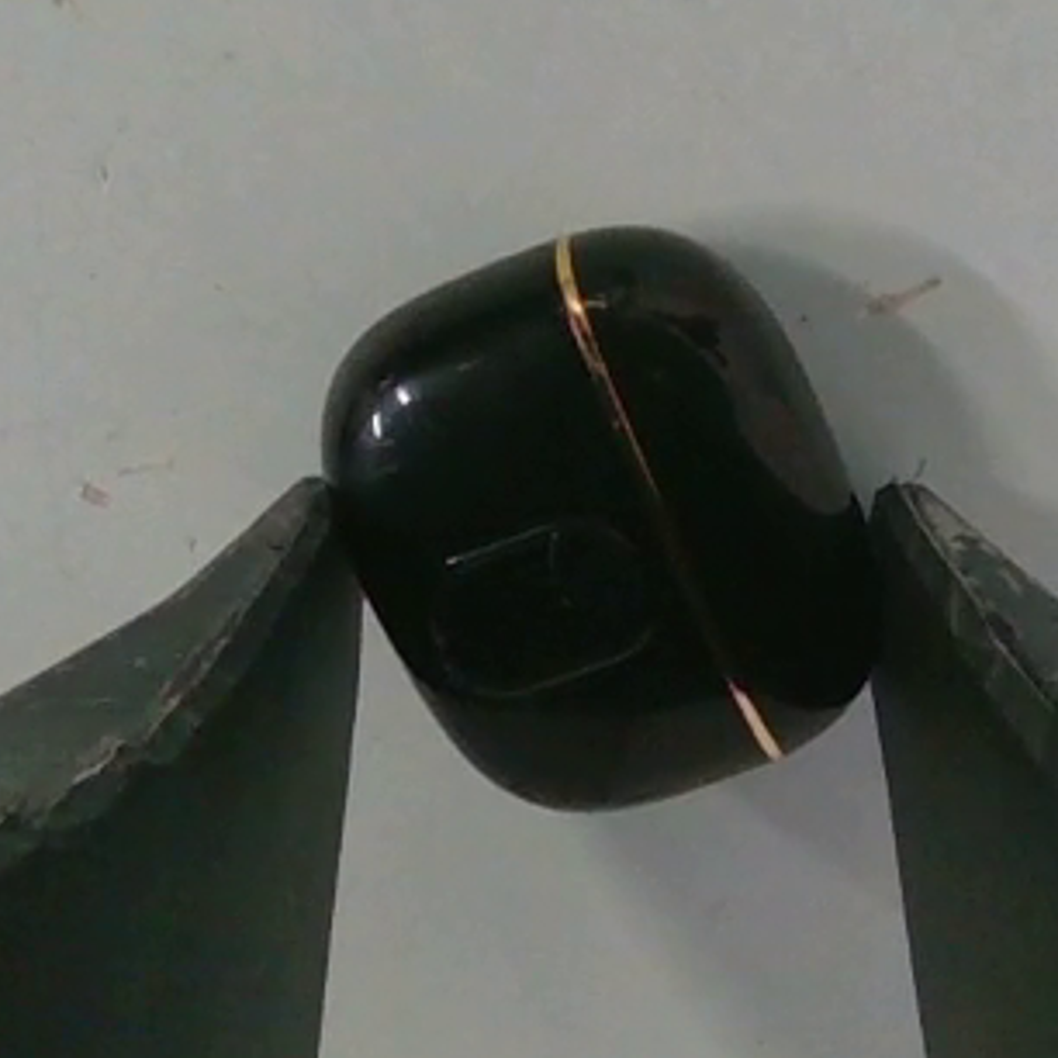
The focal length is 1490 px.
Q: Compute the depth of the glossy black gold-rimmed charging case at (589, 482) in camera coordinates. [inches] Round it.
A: Maybe 5in.
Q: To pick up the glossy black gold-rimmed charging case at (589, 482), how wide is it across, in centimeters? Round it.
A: I'd estimate 4cm.
